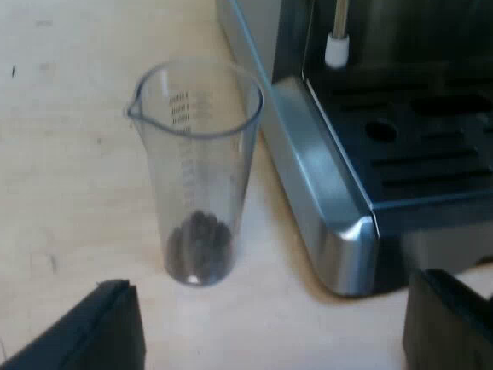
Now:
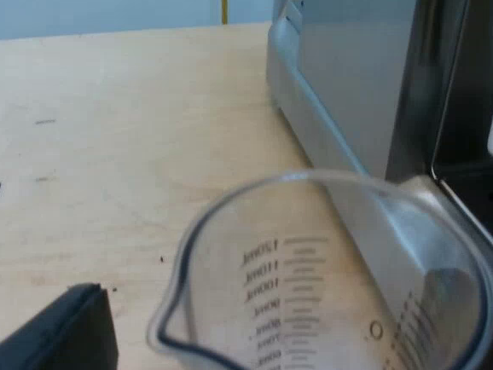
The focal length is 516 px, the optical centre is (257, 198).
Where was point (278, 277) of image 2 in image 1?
[189, 114]
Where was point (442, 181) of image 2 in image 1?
[307, 81]
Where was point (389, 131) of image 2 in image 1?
[274, 46]
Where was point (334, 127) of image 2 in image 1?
[251, 42]
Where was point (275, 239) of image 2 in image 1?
[186, 92]
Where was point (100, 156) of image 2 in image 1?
[86, 52]
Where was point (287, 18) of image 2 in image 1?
out of view
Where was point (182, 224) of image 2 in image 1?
hidden
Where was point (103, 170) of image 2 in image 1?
[89, 63]
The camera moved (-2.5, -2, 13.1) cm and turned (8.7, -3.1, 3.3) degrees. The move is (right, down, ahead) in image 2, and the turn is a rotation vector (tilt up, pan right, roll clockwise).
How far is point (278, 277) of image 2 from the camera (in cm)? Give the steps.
Same point in image 1: (189, 114)
Lens distortion: small
Corrected for the turn = (189, 114) rotated by (-8.7, 3.1, -3.3) degrees = (216, 196)
Shift in y = 196 - 277 = -81 px
Pixels from centre = 196 - 198 = -2 px
Depth = (focal length * move down - pixels from centre * move ahead) / shift = (516 * (-2) - (-2) * 13.1) / (-81) = (-1032 - (-26.2)) / (-81) = -1005.8 / (-81) = 12.4 cm
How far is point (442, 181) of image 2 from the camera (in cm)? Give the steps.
Same point in image 1: (307, 81)
Lens distortion: small
Corrected for the turn = (307, 81) rotated by (-8.7, 3.1, -3.3) degrees = (329, 157)
Shift in x = 329 - 442 = -113 px
Pixels from centre = 329 - 257 = 72 px
Depth = (focal length * move right - pixels from centre * move ahead) / shift = (516 * (-2.5) - 72 * 13.1) / (-113) = (-1290 - 943.2) / (-113) = -2233.2 / (-113) = 19.8 cm
